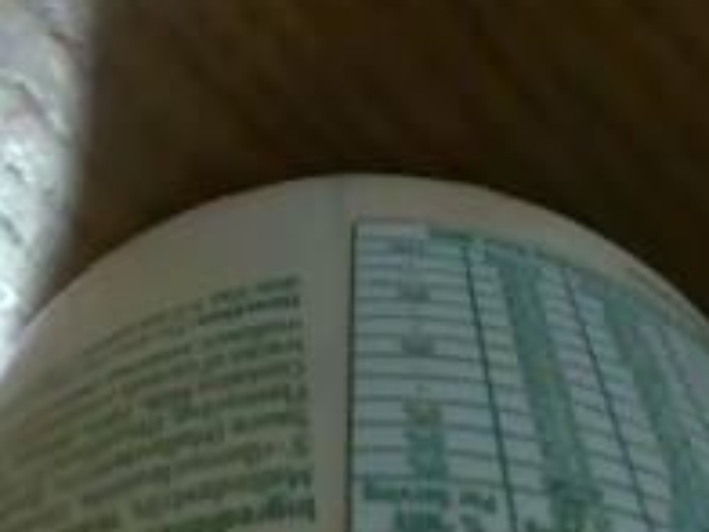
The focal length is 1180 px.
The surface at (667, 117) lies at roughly 88 millimeters from the camera.
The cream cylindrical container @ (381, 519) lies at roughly 61 millimeters from the camera.
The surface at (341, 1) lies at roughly 85 millimeters from the camera.
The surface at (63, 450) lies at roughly 72 millimeters from the camera.
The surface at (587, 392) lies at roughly 72 millimeters from the camera.
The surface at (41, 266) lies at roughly 94 millimeters from the camera.
